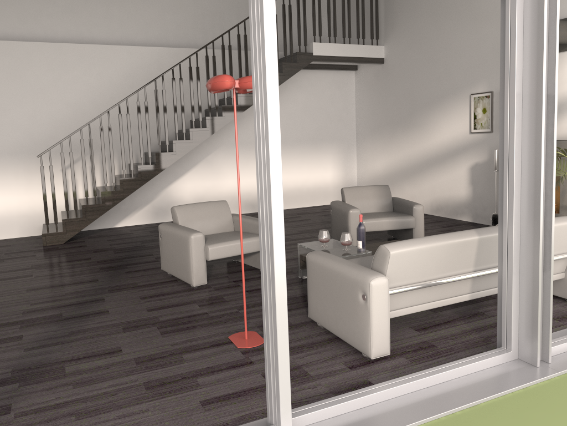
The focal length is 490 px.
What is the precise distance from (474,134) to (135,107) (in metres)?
5.46

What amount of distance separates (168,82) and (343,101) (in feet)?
11.6

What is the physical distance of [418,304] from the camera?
3.26 m

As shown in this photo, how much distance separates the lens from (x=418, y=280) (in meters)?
3.17

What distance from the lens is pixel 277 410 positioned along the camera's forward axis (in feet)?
7.26

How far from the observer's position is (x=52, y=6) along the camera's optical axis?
8498 mm

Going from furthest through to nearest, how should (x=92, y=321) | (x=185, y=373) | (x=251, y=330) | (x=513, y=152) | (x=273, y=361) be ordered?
(x=92, y=321), (x=251, y=330), (x=185, y=373), (x=513, y=152), (x=273, y=361)

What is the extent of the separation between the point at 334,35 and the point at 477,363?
6944 millimetres

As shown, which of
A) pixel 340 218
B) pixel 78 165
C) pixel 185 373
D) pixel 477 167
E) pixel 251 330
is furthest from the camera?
pixel 78 165

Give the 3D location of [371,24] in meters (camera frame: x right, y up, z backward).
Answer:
(1.60, 3.09, -8.94)

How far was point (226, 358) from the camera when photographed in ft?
10.3

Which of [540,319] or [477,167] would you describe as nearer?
[540,319]

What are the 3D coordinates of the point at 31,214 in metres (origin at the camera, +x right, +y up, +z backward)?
(-3.98, -0.32, -7.74)

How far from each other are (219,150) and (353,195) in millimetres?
3409

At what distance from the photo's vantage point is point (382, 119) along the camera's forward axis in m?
9.29

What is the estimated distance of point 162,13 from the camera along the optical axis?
9.28m

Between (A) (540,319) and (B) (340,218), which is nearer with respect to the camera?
(A) (540,319)

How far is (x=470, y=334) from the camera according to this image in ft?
11.0

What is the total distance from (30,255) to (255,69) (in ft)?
17.9

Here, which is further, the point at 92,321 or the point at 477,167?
the point at 477,167

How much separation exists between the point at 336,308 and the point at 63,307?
8.11 ft

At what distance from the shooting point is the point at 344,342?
3.31 m

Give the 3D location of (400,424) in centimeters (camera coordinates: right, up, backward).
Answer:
(55, -109, -232)
